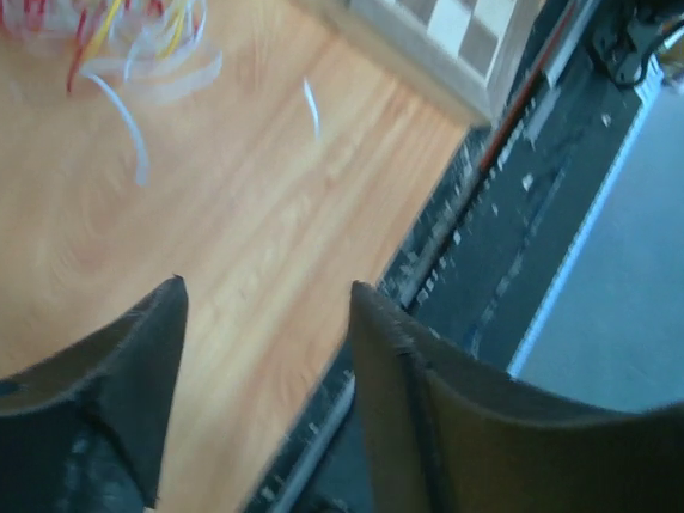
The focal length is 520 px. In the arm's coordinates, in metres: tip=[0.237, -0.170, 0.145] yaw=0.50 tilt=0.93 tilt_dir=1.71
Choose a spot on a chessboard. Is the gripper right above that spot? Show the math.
Chessboard: at (431, 1)
Where the gripper would land: (154, 252)
Gap right in the picture ≈ 0.163 m
Gap up in the picture ≈ 0.152 m
Picture right, in the arm's axes = (cos(yaw), sin(yaw)) = (cos(0.50), sin(0.50)) = (0.878, 0.479)
Picture up, in the arm's axes = (-sin(yaw), cos(yaw)) = (-0.479, 0.878)
Move = gap right × picture right + gap up × picture up = 0.163 × (0.878, 0.479) + 0.152 × (-0.479, 0.878) = (0.070, 0.212) m
Goal = tip + move = (0.237, -0.170) + (0.070, 0.212) = (0.307, 0.042) m
Length of the move = √(0.070² + 0.212²) = 0.223 m
Lined up (within 0.02 m)? 0.223 ≥ 0.02, so no
